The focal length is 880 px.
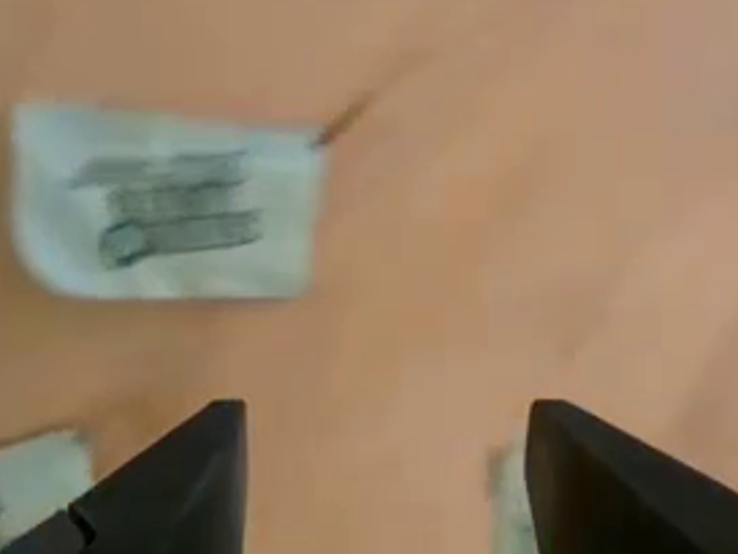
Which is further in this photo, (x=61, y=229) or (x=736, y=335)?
(x=736, y=335)

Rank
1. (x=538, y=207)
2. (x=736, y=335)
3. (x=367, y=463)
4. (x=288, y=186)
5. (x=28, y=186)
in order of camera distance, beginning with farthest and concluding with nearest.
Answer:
(x=736, y=335)
(x=538, y=207)
(x=367, y=463)
(x=288, y=186)
(x=28, y=186)

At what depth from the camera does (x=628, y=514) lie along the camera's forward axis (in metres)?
0.08

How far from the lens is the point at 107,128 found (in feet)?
0.51

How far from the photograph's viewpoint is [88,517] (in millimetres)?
70

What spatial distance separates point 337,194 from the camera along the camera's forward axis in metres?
0.19

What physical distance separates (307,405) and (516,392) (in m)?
0.06

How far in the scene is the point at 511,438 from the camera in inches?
8.91

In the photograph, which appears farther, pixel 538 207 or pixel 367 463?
pixel 538 207

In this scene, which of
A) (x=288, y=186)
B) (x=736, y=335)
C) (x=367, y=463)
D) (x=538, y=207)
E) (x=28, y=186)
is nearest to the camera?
(x=28, y=186)

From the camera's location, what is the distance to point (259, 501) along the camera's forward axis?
0.18 meters

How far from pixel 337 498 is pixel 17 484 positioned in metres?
0.07

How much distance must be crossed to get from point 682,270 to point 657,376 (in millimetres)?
31

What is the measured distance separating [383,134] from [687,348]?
126mm

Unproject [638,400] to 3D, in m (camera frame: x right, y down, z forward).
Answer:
(0.075, 0.035, 0.254)

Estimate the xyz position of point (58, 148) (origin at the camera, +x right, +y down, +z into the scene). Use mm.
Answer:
(-55, -23, 150)

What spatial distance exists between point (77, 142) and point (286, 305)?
2.15 inches

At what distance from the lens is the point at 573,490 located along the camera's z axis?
8.9 centimetres

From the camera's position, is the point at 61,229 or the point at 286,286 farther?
the point at 286,286

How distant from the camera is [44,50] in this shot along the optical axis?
0.15m

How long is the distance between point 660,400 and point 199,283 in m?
0.15

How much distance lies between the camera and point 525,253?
0.722 feet

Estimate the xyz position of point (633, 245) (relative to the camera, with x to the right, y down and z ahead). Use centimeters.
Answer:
(7.0, -0.8, 24.3)
